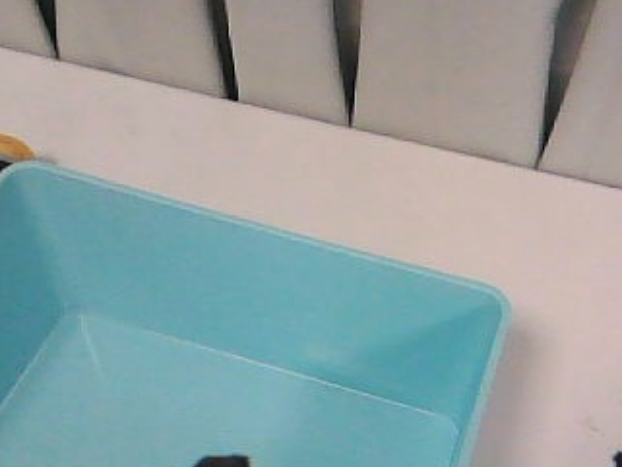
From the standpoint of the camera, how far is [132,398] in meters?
0.49

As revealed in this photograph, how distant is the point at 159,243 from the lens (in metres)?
0.46

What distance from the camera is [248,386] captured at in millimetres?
491

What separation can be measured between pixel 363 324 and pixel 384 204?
14.9 centimetres

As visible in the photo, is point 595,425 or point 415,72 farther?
point 415,72

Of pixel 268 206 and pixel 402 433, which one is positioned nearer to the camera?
pixel 402 433

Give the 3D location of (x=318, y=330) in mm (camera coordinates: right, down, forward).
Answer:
(4, 47, 466)

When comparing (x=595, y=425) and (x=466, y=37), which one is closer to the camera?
(x=595, y=425)

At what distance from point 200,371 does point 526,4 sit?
256 millimetres

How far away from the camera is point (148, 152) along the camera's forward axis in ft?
2.02

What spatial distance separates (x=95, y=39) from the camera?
646mm

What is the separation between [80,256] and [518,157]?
27.6 cm

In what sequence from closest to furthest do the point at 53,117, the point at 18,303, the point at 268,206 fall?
1. the point at 18,303
2. the point at 268,206
3. the point at 53,117

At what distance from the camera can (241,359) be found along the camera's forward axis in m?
0.50

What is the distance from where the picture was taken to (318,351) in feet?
1.57

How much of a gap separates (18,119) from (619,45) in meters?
0.37

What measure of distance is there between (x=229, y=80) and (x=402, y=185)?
140 millimetres

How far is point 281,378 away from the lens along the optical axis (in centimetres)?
49.4

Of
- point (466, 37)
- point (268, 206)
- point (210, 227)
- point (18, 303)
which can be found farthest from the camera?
point (268, 206)

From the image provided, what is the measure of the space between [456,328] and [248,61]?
25.8 cm

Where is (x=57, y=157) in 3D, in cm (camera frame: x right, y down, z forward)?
(-15.2, -4.5, 61.0)

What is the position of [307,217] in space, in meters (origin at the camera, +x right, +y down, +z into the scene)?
(-0.002, -0.009, 0.577)

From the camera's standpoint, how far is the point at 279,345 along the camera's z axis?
1.593 ft
